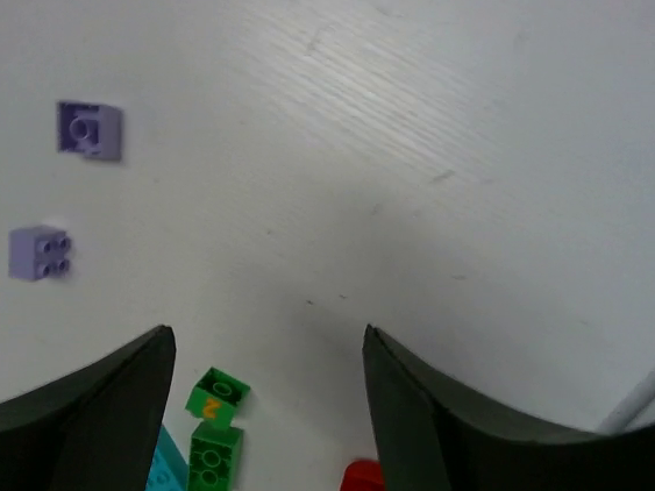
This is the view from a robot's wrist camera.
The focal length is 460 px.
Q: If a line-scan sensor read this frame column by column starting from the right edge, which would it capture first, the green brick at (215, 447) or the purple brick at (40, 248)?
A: The green brick.
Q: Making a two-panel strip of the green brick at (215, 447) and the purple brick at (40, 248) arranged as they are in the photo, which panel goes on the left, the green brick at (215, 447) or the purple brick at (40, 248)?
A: The purple brick.
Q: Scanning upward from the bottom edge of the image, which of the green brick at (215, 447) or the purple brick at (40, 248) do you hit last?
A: The purple brick.
